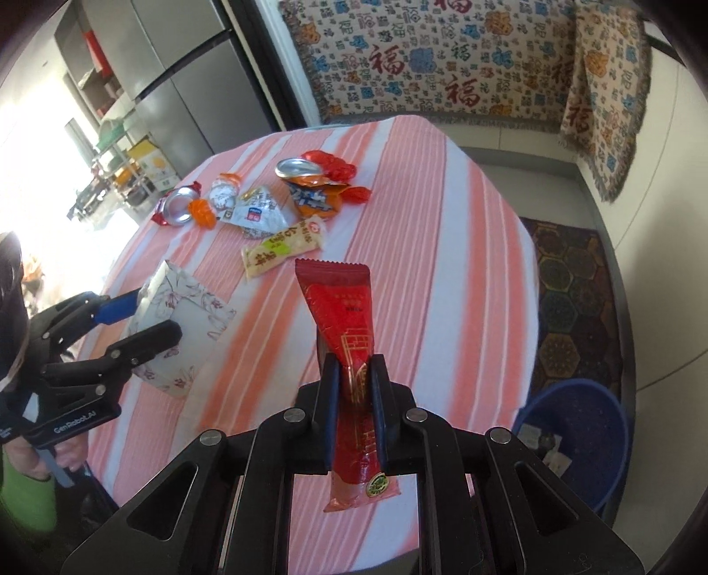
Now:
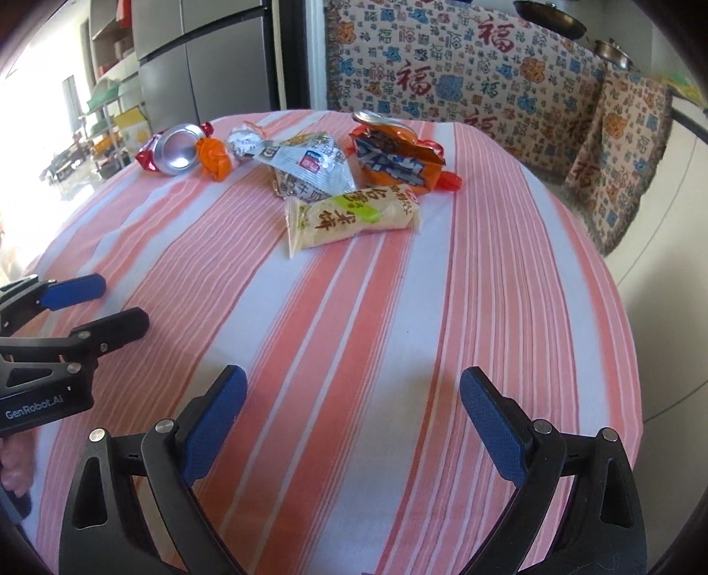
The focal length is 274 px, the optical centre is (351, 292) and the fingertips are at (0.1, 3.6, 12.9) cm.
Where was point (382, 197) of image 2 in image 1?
[293, 233]
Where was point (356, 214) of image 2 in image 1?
[275, 252]
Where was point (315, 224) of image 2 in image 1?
[254, 263]
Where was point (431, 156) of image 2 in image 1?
[330, 188]
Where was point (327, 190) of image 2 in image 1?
[269, 230]
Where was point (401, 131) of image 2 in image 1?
[301, 179]
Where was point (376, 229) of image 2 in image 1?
[293, 257]
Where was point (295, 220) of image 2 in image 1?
[245, 261]
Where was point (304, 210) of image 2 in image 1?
[248, 254]
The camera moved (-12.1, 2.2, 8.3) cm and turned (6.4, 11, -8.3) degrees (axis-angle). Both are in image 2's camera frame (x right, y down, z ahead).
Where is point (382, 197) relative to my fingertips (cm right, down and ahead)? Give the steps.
Same point in image 1: (293, 233)
Lens distortion: small
Without the rotation = (293, 233) rotated by (-6.4, -11, 8.3) degrees = (244, 250)
Disparity in x = 244 - 382 = -138 px
Pixels from centre = 244 - 351 = -107 px
Depth = (focal length * move right - pixels from centre * move ahead) / disparity = (274 * (-12.1) - (-107) * 8.3) / (-138) = (-3315.4 - (-888.1)) / (-138) = -2427.3 / (-138) = 17.6 cm
Right of the camera: about 2.1 cm
Down from the camera: about -6.5 cm
Offset = (right, down, depth) - fingertips = (2.1, -6.5, 17.6) - (0.1, 3.6, 12.9) = (2.0, -10.1, 4.7) cm
Between the fingers? no
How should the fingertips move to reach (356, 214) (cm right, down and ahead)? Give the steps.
Same point in image 1: (275, 252)
Lens distortion: small
Without the rotation = (275, 252) rotated by (-6.4, -11, 8.3) degrees = (221, 266)
Disparity in x = 221 - 356 = -135 px
Pixels from centre = 221 - 351 = -130 px
Depth = (focal length * move right - pixels from centre * move ahead) / disparity = (274 * (-12.1) - (-130) * 8.3) / (-135) = (-3315.4 - (-1079)) / (-135) = -2236.4 / (-135) = 16.6 cm
Right of the camera: about 0.3 cm
Down from the camera: about -4.9 cm
Offset = (right, down, depth) - fingertips = (0.3, -4.9, 16.6) - (0.1, 3.6, 12.9) = (0.2, -8.5, 3.7) cm
Between the fingers? no
